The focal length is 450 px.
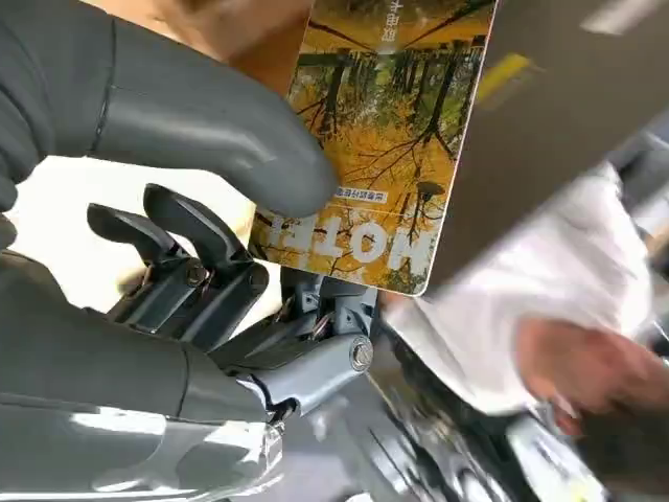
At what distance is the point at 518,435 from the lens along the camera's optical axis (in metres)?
1.812

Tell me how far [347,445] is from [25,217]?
3.427 meters

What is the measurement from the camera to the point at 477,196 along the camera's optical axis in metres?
0.321

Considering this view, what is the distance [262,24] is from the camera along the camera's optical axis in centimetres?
35.4

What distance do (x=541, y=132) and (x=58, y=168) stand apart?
367 mm

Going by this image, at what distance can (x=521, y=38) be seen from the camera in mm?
425

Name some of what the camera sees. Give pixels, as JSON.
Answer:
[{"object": "card", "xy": [376, 137]}]

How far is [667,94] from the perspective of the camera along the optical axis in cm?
30.6

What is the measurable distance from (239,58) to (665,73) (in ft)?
1.026

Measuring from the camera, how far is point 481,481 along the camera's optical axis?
1.789 metres

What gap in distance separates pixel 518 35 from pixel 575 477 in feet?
5.745

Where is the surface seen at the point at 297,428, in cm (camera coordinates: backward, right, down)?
(-354.6, -29.2, 139.9)

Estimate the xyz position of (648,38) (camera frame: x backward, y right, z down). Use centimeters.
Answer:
(-35.1, 24.4, -16.5)

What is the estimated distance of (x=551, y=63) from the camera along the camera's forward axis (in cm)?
38.3

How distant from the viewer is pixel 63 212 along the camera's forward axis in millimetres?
372
